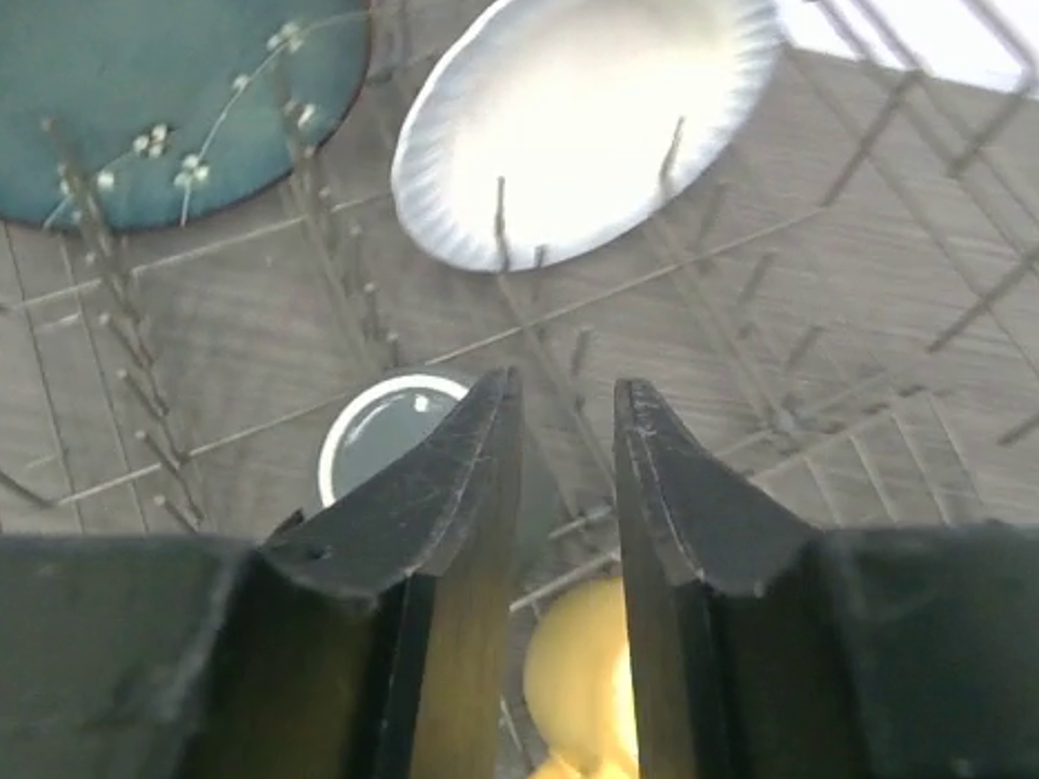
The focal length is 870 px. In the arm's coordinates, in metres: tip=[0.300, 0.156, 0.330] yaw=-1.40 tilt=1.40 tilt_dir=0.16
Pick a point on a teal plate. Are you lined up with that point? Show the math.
Teal plate: pixel (143, 7)
Where the gripper would land if lowered vertically: (504, 653)
Error right in the image ≈ -0.179 m
Error up in the image ≈ 0.242 m
Image right, in the arm's axes = (cos(yaw), sin(yaw)) = (cos(-1.40), sin(-1.40)) = (0.170, -0.985)
Image up, in the arm's axes = (-sin(yaw), cos(yaw)) = (0.985, 0.170)
Move = error right × image right + error up × image up = -0.179 × (0.170, -0.985) + 0.242 × (0.985, 0.170) = (0.208, 0.217) m
Goal = tip + move = (0.300, 0.156) + (0.208, 0.217) = (0.508, 0.373) m
Length of the move = √(0.208² + 0.217²) = 0.301 m
Lined up (within 0.02 m)? 0.301 ≥ 0.02, so no
